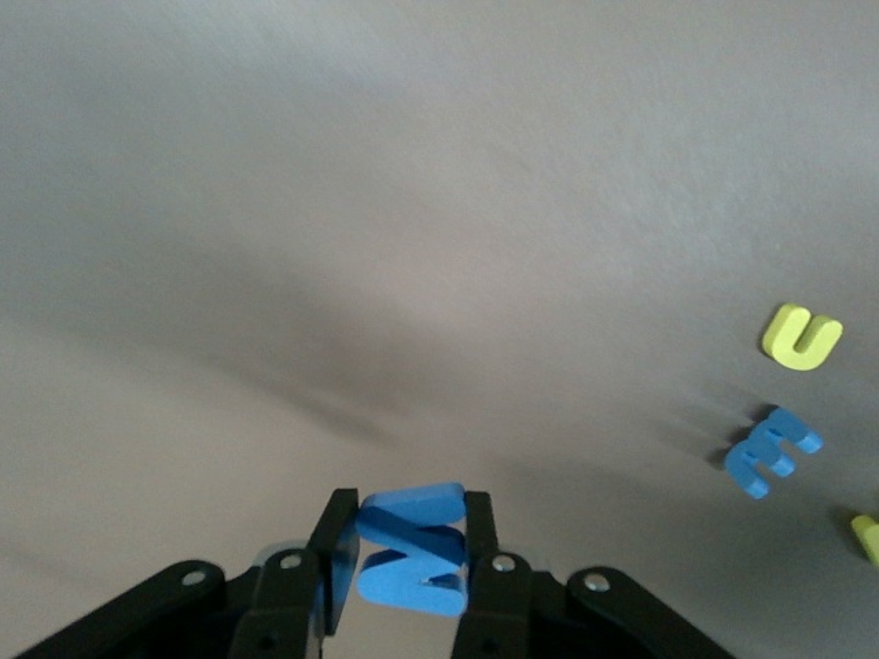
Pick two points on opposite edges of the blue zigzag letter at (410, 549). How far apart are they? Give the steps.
Physical size: about 3.6 cm
Endpoints: (409, 488), (412, 609)
Apparent size = sqrt((412 - 409)^2 + (609 - 488)^2) = 121 px
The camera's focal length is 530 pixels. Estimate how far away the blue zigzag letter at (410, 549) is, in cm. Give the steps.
Distance from the camera = focal length * physical size / apparent size = 530 * 3.6 / 121 = 15.8 cm
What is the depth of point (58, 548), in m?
0.279
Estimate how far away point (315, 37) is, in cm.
19.7
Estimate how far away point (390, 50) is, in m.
0.197
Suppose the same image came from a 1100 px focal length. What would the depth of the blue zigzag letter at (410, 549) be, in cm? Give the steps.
Distance from the camera = focal length * physical size / apparent size = 1100 * 3.6 / 121 = 32.7 cm
